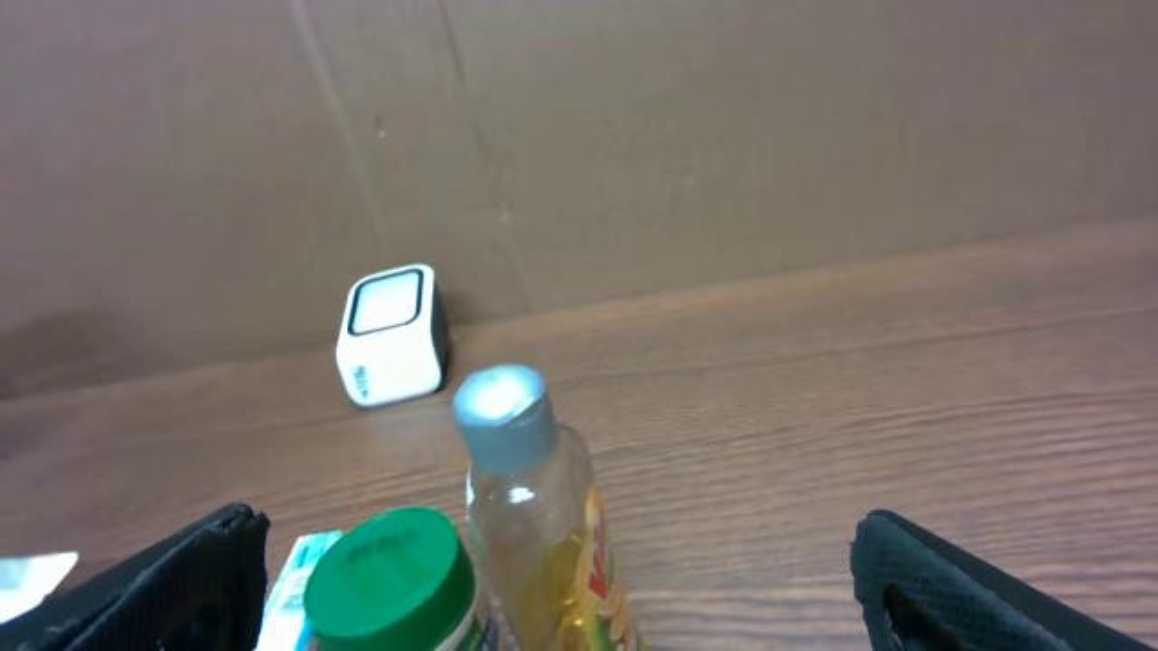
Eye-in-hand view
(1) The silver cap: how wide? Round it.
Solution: 1 in
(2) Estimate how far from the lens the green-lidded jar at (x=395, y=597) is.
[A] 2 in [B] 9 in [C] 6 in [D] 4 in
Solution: B
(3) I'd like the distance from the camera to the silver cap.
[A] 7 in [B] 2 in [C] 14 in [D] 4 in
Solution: A
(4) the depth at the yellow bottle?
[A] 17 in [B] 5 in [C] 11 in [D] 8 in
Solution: D
